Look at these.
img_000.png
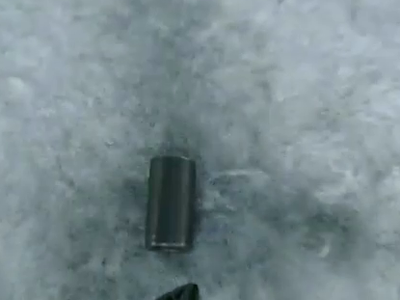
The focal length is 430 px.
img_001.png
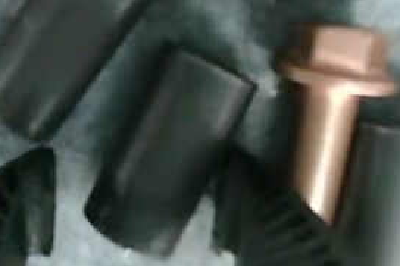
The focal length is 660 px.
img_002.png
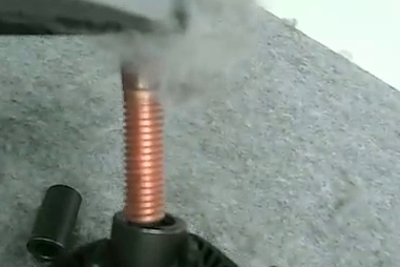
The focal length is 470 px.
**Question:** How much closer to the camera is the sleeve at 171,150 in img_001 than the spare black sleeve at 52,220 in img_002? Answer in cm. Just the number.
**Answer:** 11

